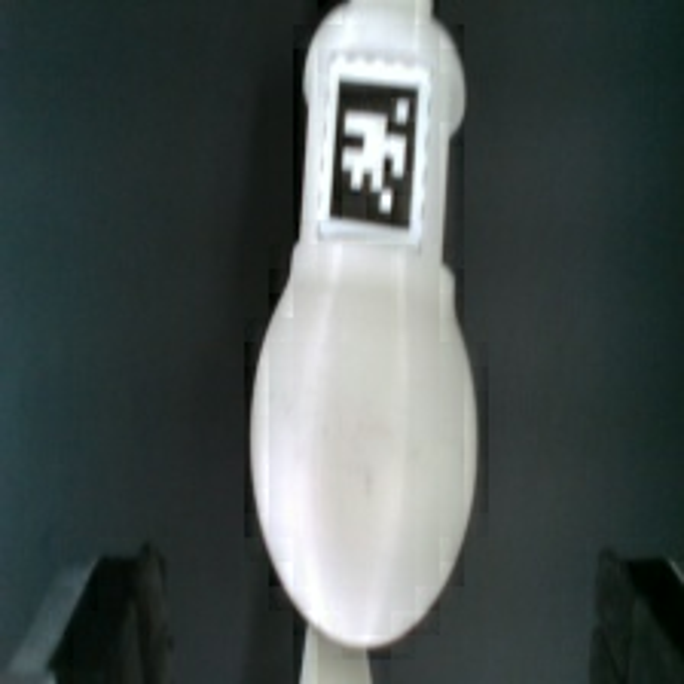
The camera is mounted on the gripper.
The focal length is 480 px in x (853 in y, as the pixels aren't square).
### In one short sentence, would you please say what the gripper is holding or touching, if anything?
The gripper does not appear to be holding or touching anything, as the space between its fingers is open around the object.

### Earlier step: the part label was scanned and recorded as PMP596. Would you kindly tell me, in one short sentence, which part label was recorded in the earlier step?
The recorded part label was PMP596.

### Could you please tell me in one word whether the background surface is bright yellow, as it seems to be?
Dark

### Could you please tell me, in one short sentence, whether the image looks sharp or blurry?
The image looks somewhat blurry and low in resolution.

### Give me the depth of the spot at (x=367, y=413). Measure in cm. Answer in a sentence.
The camera is 10.6cm from the spot at (x=367, y=413).

